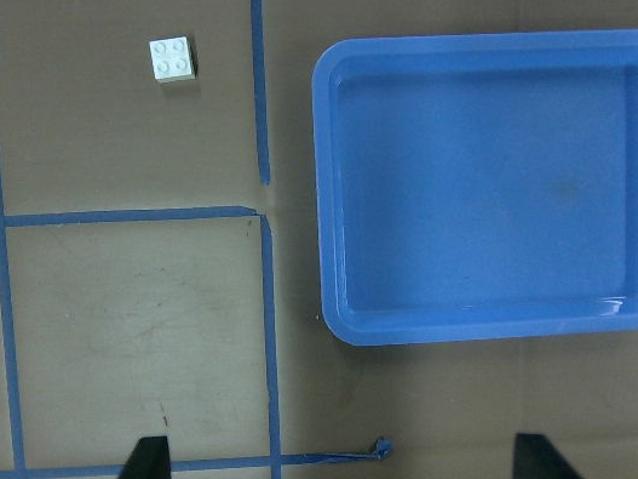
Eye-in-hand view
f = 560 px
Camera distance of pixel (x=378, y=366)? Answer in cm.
53.7 cm
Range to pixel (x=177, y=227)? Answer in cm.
51.1 cm
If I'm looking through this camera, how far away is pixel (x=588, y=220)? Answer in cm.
53.7 cm
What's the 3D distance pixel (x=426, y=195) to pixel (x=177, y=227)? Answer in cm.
23.2 cm
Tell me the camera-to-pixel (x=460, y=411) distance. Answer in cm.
54.7 cm
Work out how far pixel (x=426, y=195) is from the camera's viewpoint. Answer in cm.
52.3 cm
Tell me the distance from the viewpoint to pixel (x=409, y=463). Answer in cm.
54.8 cm
